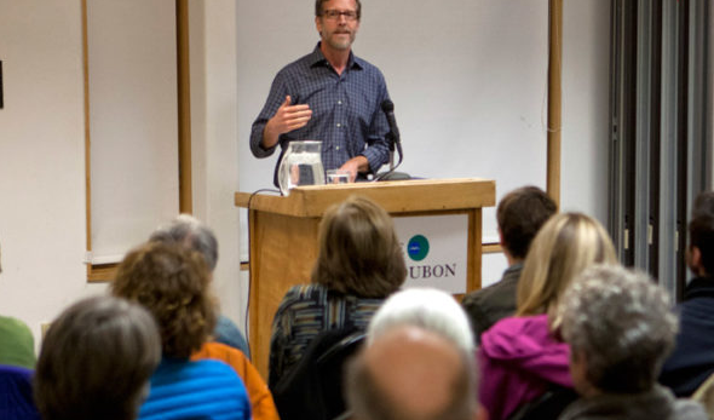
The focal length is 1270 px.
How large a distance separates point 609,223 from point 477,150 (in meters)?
0.87

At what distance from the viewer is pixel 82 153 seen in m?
6.05

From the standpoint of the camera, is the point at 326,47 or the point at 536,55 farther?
the point at 536,55

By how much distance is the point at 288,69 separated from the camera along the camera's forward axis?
232 inches

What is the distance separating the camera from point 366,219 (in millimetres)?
3324

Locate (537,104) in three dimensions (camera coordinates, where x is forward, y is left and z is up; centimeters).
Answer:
(707, -100, 58)

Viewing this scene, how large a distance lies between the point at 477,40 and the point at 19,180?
254 cm

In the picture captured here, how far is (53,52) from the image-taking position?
5.95 meters

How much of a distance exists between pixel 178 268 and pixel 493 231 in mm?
4438

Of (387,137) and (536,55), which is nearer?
(387,137)

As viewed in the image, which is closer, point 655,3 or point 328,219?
point 328,219

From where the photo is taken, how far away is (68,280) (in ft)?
19.9

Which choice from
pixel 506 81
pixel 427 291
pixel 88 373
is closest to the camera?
pixel 88 373

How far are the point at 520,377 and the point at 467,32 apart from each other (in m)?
4.32

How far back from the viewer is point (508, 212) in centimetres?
366

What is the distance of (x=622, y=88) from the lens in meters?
6.95

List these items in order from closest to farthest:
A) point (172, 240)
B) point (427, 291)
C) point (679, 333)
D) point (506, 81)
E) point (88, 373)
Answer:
point (88, 373)
point (427, 291)
point (679, 333)
point (172, 240)
point (506, 81)

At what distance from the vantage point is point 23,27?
19.3 feet

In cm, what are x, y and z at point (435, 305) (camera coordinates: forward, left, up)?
(230, -14, -17)

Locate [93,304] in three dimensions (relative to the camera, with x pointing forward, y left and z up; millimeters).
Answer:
(2040, 422, -151)

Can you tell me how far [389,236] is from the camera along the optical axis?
11.0 ft

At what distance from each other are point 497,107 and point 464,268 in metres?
2.13

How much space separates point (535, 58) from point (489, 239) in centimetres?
103
